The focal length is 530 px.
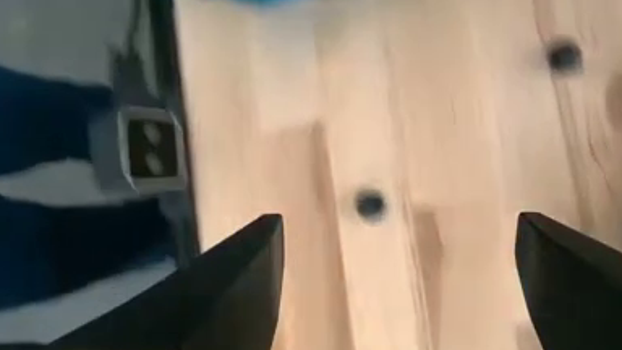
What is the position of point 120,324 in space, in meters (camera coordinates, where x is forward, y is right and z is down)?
(0.064, -0.022, 0.017)

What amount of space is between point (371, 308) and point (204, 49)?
187mm

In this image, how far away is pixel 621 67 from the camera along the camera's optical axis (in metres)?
0.23

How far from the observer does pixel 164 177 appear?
311 millimetres

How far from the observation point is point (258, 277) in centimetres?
8.6

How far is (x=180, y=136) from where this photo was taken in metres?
0.33

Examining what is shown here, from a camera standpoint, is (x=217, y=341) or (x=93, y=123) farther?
(x=93, y=123)

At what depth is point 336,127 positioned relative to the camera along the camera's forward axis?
29.5 cm

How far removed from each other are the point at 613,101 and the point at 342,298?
0.17 m

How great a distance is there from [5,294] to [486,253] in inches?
25.73

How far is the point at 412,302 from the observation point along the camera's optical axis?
0.912 feet

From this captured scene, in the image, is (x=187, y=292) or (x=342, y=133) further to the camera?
(x=342, y=133)

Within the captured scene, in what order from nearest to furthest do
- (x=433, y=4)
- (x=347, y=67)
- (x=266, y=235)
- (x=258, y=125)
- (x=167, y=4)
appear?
(x=266, y=235) < (x=433, y=4) < (x=347, y=67) < (x=258, y=125) < (x=167, y=4)

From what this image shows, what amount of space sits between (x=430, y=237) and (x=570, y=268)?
0.641ft

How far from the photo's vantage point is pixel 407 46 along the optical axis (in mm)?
277

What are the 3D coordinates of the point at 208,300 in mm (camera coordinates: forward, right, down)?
(69, -13, 16)

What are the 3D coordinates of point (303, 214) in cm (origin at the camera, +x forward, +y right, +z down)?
(30.5, -0.3, 2.2)

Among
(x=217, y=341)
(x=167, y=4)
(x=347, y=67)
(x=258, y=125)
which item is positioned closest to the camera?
(x=217, y=341)

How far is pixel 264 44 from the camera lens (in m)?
0.32

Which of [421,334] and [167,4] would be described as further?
[167,4]

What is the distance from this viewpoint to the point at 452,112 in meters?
0.27

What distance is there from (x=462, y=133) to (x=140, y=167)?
176 mm

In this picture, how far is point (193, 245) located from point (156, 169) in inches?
2.29
